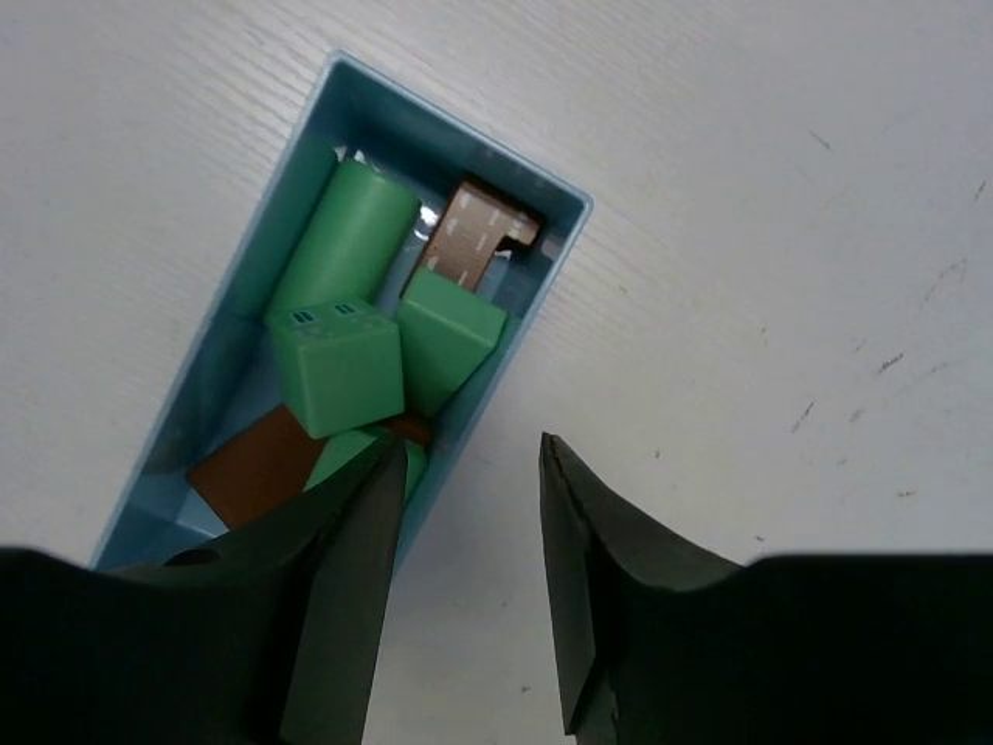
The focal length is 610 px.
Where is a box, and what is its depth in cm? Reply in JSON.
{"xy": [360, 115], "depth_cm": 18.0}
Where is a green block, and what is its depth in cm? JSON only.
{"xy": [450, 326], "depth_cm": 17.2}
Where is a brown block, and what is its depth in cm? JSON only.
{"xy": [259, 469], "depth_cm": 19.9}
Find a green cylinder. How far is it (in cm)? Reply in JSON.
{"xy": [363, 218], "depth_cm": 18.8}
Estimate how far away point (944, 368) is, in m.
0.261
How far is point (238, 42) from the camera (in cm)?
20.6
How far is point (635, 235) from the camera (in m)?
0.234
